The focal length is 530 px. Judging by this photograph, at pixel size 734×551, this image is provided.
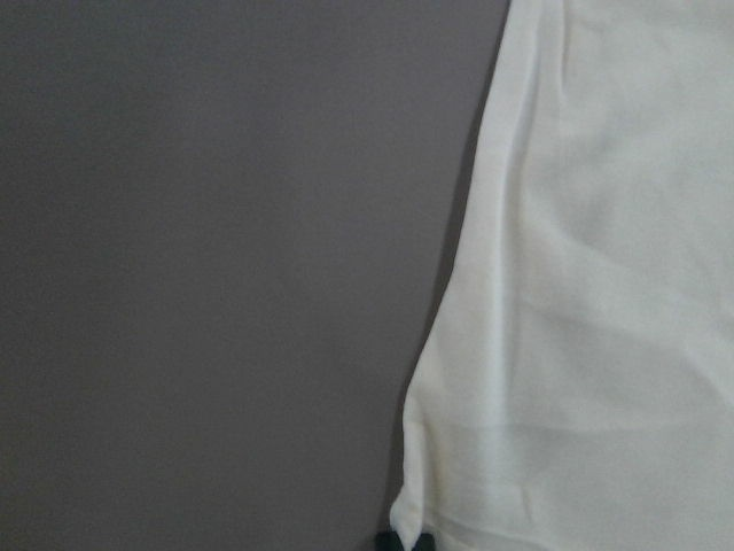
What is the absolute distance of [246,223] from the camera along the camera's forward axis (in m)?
0.156

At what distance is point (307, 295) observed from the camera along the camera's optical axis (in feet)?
0.507

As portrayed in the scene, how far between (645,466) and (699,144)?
9.1 cm

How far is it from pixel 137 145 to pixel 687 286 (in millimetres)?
162

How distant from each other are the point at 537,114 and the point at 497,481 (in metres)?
0.104

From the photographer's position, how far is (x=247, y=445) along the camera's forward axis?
15.5 cm

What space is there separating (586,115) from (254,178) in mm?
96

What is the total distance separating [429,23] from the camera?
153mm

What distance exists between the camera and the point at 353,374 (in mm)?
154

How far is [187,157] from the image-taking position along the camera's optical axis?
0.156 m

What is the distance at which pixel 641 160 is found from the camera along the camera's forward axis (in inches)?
5.84

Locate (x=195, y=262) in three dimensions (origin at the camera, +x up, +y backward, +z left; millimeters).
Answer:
(5, -156, 50)

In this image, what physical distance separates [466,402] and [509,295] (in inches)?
1.27

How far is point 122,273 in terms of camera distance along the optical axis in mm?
157

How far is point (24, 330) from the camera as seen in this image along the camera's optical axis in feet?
0.520

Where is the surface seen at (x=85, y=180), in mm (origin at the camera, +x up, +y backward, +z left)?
(29, -158, 84)

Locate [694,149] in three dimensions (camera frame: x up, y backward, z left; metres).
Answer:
(0.036, -0.148, -0.091)

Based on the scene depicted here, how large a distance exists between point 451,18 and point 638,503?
146 millimetres
